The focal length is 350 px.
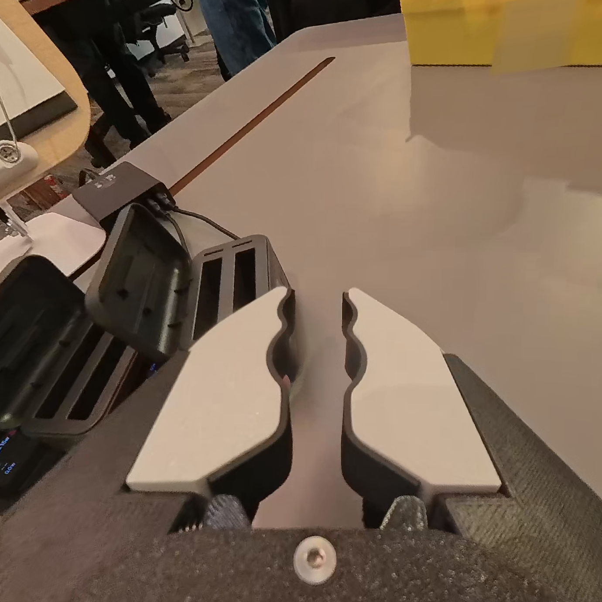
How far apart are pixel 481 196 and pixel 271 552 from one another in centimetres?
26.0

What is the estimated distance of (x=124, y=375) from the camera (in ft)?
0.542

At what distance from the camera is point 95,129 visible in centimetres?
269.2

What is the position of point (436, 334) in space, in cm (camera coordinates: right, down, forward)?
(7.4, 1.9, 18.4)

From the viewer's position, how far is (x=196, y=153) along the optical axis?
43.9cm

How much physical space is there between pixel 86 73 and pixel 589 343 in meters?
2.551

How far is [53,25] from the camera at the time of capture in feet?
4.465

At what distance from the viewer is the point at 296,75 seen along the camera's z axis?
52.3cm

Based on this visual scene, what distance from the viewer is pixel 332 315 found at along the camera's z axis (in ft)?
0.705

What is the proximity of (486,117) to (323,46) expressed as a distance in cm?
37.8

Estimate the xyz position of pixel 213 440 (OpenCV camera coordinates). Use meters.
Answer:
(-0.017, 0.028, 0.069)

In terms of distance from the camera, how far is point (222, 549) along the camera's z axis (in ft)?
0.160

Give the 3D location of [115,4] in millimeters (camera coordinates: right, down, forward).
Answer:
(-680, -1096, 1419)

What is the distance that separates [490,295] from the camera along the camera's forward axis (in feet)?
0.624

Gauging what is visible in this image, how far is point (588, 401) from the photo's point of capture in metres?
0.141
